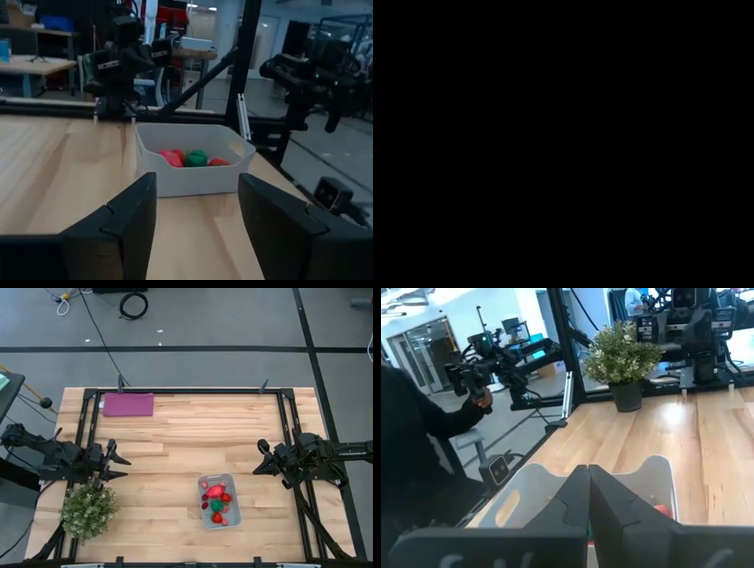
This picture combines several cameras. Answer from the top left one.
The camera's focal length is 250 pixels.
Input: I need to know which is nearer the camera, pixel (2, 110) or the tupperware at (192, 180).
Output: the tupperware at (192, 180)
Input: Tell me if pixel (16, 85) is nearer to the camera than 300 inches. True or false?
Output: true
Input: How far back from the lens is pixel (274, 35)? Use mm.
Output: 4836 millimetres
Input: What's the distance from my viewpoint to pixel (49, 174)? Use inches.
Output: 16.7 inches
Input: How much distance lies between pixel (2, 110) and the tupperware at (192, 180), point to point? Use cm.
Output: 60.4 centimetres
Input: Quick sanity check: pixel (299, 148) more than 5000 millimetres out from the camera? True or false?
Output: false
